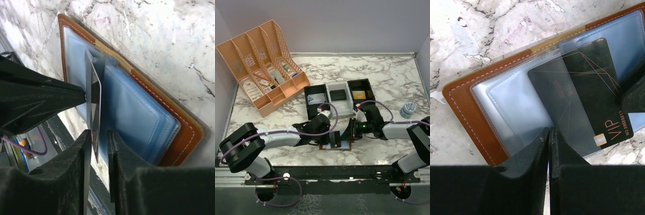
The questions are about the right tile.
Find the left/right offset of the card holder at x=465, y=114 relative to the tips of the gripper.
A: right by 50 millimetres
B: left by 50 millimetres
B: left by 50 millimetres
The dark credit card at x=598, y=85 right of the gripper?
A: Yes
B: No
A: Yes
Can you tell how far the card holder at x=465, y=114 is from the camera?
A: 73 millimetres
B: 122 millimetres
B: 122 millimetres
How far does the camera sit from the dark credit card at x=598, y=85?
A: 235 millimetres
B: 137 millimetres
B: 137 millimetres
